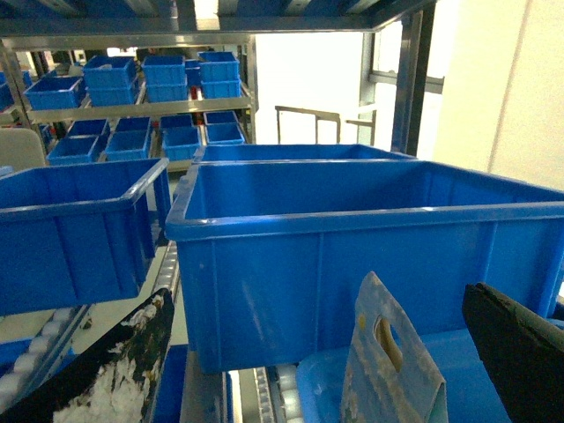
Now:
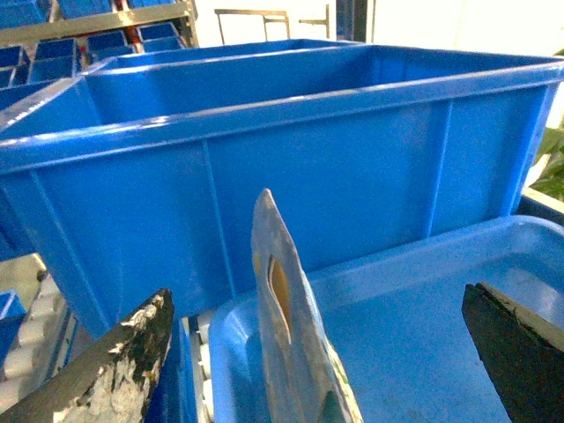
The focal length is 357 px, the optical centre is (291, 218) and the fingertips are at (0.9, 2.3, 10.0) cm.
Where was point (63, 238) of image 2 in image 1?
[214, 287]
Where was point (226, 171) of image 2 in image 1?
[329, 257]
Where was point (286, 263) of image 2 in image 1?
[395, 320]
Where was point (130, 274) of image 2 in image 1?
[250, 326]
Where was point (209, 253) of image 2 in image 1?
[305, 318]
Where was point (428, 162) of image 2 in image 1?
[476, 266]
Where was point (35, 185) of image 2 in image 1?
[211, 250]
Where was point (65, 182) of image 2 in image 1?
[225, 251]
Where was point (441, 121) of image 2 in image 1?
[487, 236]
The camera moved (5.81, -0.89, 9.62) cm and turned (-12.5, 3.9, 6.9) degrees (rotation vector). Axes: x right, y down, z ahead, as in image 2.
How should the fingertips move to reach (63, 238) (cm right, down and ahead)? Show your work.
Same point in image 1: (214, 287)
Lens distortion: small
With the camera's turn undone = (214, 287) rotated by (12.5, -3.9, -6.9) degrees = (194, 219)
Shift in x = 194 - 63 = 131 px
Pixels from centre = 194 - 291 = -97 px
Depth = (focal length * move right - pixels from centre * move ahead) / shift = (357 * 5.81 - (-97) * 9.62) / 131 = (2074.17 - (-933.14)) / 131 = 3007.31 / 131 = 23.0 cm
Right of the camera: about -14.9 cm
Down from the camera: about 1.3 cm
From the fingertips = (right, down, depth) - fingertips = (-14.9, 1.3, 23.0) - (0.9, 2.3, 10.0) = (-15.8, -1.0, 13.0) cm
Would the fingertips close on that exact spot? no
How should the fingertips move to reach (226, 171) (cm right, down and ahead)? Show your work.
Same point in image 1: (329, 257)
Lens distortion: small
With the camera's turn undone = (329, 257) rotated by (12.5, -3.9, -6.9) degrees = (304, 176)
Shift in x = 304 - 226 = 78 px
Pixels from centre = 304 - 291 = 13 px
Depth = (focal length * move right - pixels from centre * move ahead) / shift = (357 * 5.81 - 13 * 9.62) / 78 = (2074.17 - 125.06) / 78 = 1949.11 / 78 = 25.0 cm
Right of the camera = (x - centre x) * depth / focal length = (226 - 291) * 25.0 / 357 = -4.6 cm
Down from the camera = (y - centre y) * depth / focal length = (171 - 218) * 25.0 / 357 = -3.3 cm
From the fingertips = (right, down, depth) - fingertips = (-4.6, -3.3, 25.0) - (0.9, 2.3, 10.0) = (-5.5, -5.6, 15.0) cm
Would the fingertips close on that exact spot? no
